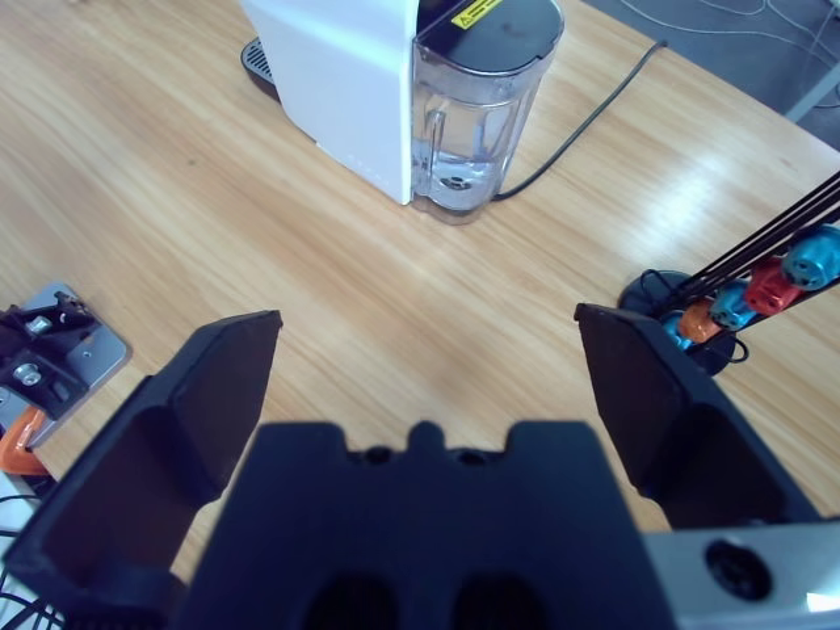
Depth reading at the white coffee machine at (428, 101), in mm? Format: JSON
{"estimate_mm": 280}
